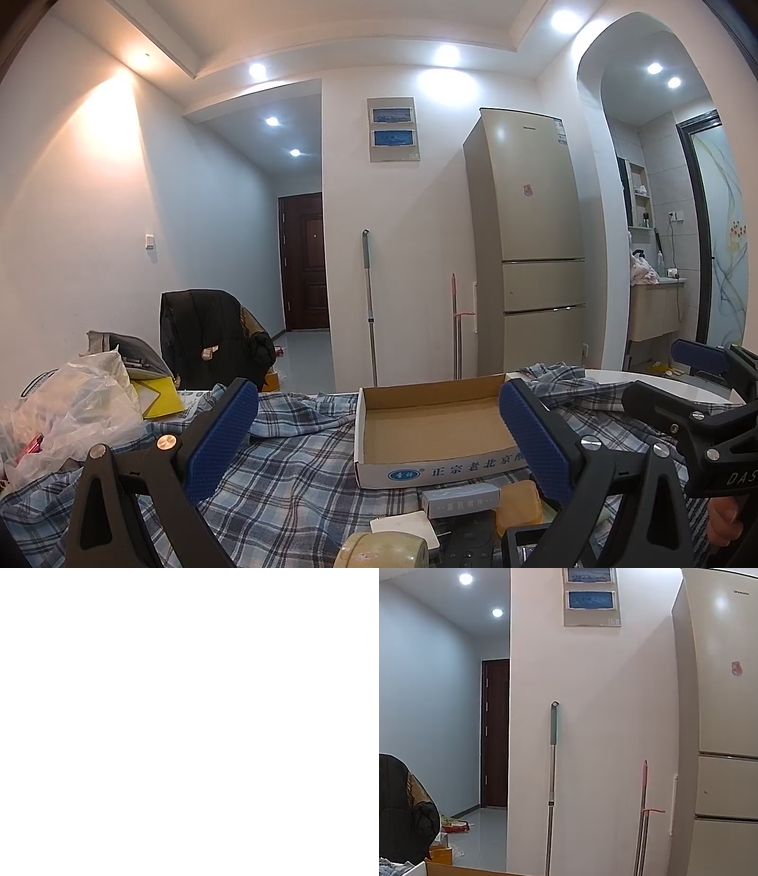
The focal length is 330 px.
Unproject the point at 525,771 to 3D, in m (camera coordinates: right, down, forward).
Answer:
(-0.238, 0.278, 1.808)

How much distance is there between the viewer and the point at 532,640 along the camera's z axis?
188.4 cm

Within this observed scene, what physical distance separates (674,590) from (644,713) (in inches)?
31.24

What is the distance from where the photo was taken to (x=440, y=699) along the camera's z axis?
3537 millimetres

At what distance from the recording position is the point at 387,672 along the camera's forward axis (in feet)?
8.302

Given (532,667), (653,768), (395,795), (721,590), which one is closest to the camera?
(721,590)

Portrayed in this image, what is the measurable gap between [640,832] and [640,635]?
1058 millimetres

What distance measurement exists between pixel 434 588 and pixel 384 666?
3.095ft

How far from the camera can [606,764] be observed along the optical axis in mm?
1752

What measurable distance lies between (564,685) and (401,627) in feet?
6.306

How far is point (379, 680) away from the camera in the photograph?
241.9 cm

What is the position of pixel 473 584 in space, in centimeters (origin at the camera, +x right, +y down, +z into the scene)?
(-81.0, -135.6, 285.4)

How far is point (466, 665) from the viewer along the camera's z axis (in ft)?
13.937

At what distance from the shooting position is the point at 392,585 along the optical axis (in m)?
2.590

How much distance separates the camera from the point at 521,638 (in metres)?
1.893

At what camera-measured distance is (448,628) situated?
146.84 inches

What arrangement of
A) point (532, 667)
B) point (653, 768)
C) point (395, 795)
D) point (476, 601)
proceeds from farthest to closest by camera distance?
point (476, 601) → point (532, 667) → point (653, 768) → point (395, 795)

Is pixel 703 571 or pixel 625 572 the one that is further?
pixel 625 572

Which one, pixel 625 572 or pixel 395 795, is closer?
pixel 395 795

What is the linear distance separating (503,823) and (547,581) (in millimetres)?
2788

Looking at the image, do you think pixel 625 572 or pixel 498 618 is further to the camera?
pixel 498 618

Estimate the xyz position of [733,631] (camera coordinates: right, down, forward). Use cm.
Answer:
(71.2, -42.2, 124.4)

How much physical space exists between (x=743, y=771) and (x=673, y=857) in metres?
0.623
